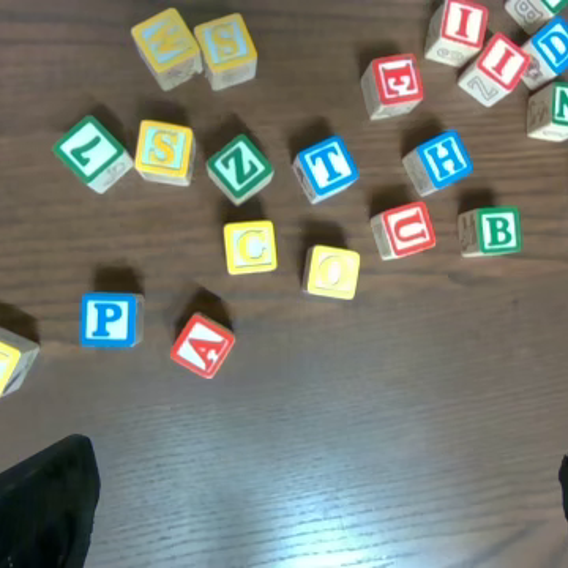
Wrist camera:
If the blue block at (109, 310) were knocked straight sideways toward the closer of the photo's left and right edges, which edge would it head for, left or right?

left

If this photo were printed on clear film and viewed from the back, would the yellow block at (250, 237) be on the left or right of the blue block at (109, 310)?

left

